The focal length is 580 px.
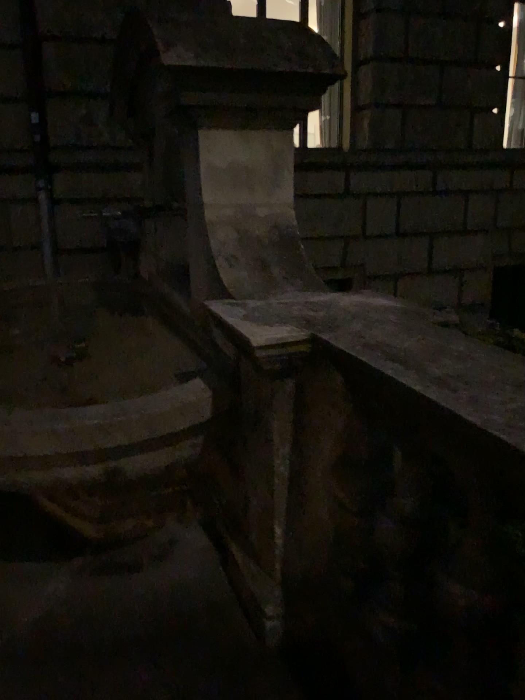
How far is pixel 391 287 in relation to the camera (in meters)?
2.14

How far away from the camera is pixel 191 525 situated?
254cm

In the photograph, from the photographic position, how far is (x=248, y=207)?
2400 mm

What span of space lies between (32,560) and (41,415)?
978 millimetres

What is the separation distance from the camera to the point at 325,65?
7.62 feet

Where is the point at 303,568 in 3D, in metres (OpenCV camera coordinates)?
(0.14, 0.73, 1.89)

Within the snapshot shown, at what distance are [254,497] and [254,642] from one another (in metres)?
0.48

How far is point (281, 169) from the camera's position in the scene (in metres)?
2.43

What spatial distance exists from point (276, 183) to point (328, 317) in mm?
943

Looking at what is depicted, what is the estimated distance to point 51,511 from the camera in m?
2.57

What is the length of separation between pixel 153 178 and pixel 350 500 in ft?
7.99

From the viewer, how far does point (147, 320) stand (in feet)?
13.2

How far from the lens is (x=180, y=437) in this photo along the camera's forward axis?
1869 mm

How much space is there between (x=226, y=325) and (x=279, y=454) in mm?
423

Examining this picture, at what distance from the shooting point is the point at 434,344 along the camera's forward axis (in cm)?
141

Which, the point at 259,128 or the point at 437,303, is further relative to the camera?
the point at 259,128

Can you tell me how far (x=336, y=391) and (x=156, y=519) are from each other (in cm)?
124

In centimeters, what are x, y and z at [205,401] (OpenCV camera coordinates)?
(-18, 19, 188)

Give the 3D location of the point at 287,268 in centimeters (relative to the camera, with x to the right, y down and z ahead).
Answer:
(10, -29, 231)

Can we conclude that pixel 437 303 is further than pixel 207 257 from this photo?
No
